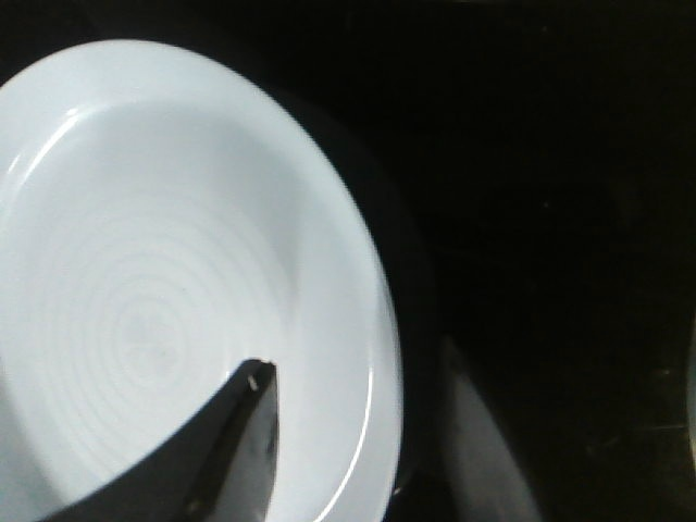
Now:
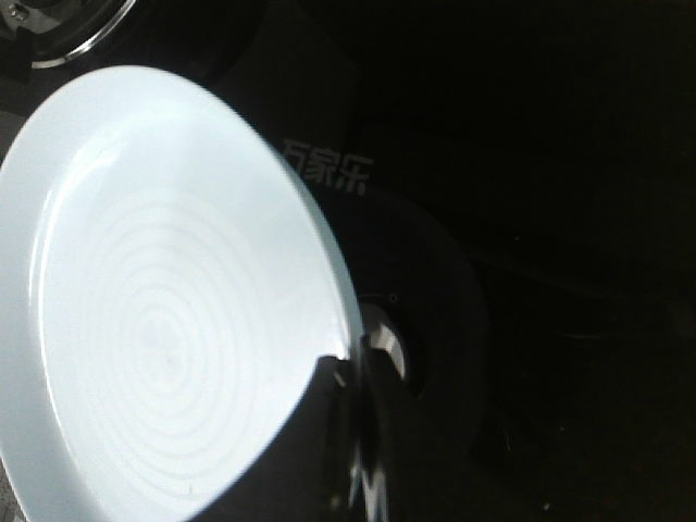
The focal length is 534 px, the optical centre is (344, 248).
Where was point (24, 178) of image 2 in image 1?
out of view
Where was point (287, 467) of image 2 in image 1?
on the gripper
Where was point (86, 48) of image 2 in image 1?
out of view
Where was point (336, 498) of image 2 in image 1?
on the gripper
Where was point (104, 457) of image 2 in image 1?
out of view
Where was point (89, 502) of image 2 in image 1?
out of view
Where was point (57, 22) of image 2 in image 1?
out of view
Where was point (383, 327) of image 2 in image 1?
out of view
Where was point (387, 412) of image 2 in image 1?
on the gripper
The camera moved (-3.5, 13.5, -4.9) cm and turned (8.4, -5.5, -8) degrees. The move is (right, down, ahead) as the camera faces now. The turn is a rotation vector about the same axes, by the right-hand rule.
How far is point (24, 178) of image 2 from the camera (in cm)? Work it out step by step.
In image 1: out of view, so can't triangulate
Estimated depth ≈ 18.5 cm
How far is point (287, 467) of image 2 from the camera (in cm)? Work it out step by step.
In image 1: it moves with the camera, so can't triangulate
Estimated depth ≈ 7.3 cm
